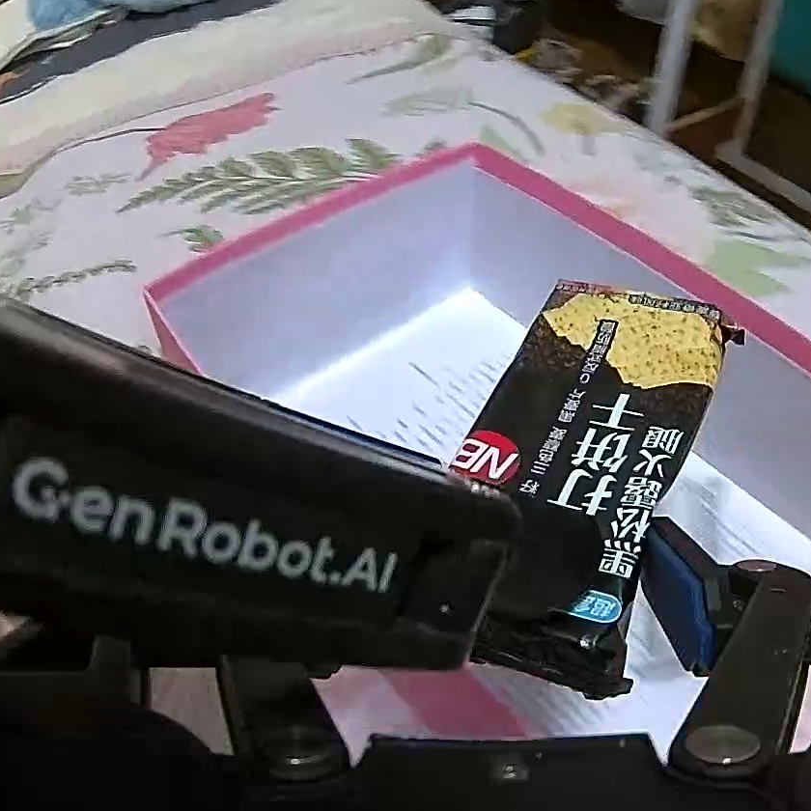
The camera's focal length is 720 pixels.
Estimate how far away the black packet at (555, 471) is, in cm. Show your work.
True size ≈ 4.4 cm
Edge pixels: (465, 443), (656, 503)
Size in the image = √((656 - 465)² + (503 - 443)²) = 200 px
Distance = focal length × true size / size in the image = 720 × 4.4 / 200 = 15.8 cm
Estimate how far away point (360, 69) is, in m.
0.713
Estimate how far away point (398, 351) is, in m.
0.422
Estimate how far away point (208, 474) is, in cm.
6.1
